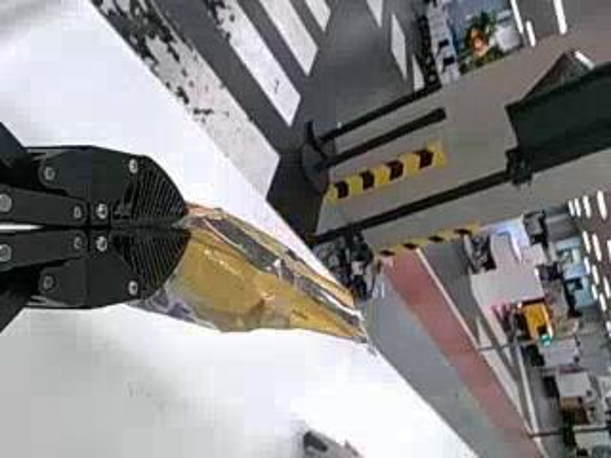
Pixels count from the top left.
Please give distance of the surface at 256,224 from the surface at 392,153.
Somewhere around 2.11 metres.
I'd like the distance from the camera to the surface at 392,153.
2.64 metres, roughly.
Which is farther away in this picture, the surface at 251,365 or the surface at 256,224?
The surface at 256,224 is the farther one.
